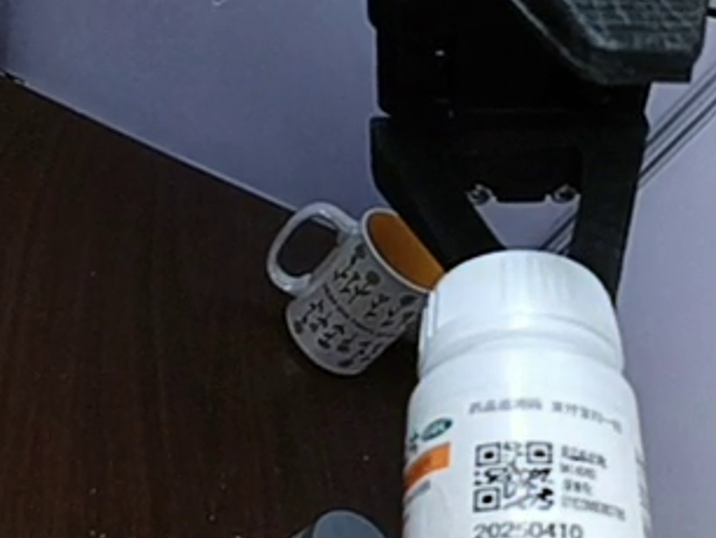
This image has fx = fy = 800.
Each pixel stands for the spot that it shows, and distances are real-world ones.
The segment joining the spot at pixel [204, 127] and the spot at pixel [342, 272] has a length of 263 mm.
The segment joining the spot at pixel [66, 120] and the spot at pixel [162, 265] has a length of 161 mm.
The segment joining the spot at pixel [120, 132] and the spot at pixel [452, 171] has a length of 581 mm.
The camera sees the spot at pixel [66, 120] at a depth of 657 mm.
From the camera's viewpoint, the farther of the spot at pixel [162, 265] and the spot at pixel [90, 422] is the spot at pixel [162, 265].
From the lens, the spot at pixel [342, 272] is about 615 mm away.
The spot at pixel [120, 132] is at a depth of 692 mm.
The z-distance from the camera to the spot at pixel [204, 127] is 783 mm.
